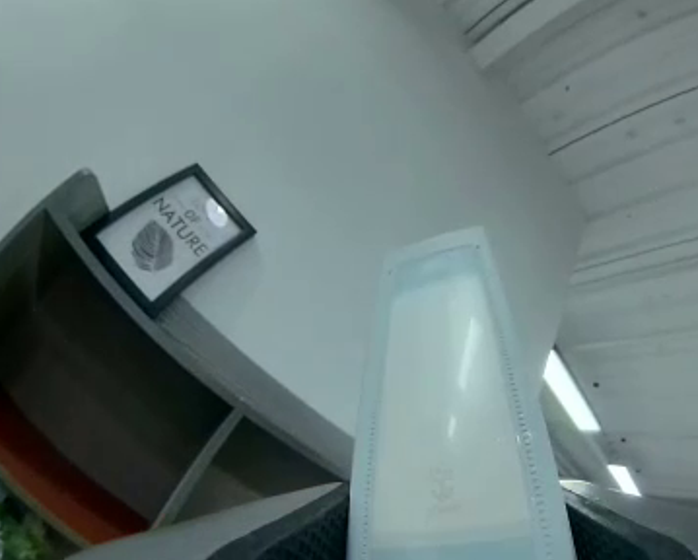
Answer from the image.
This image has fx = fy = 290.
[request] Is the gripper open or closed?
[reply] The gripper is closed on the item it is holding.
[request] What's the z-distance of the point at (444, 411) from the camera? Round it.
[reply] I'd say 0.09 m.
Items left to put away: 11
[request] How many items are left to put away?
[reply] There are 11 items left to put away.
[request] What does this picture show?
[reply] A gripper holds up a pale blue, translucent flat item in front of a white wall, with a grey shelf unit and a framed print to the left.
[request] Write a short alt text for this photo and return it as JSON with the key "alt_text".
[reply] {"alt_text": "Tilted wide-angle view of a gripper holding a pale blue translucent item near a grey shelf unit with a framed print on top"}
